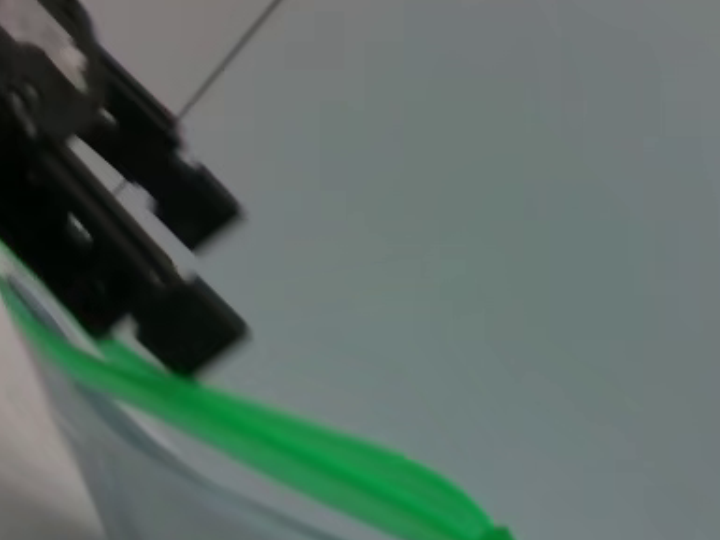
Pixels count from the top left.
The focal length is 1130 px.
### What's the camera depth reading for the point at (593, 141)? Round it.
45 centimeters

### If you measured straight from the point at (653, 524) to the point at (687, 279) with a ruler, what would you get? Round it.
9 centimeters

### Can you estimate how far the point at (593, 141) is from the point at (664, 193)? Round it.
4 centimeters

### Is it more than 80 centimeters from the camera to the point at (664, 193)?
no

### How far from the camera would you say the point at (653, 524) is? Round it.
43 centimeters

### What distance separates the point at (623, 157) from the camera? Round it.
45 centimeters

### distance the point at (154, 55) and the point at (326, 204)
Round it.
13 centimeters

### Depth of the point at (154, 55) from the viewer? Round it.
57 centimeters

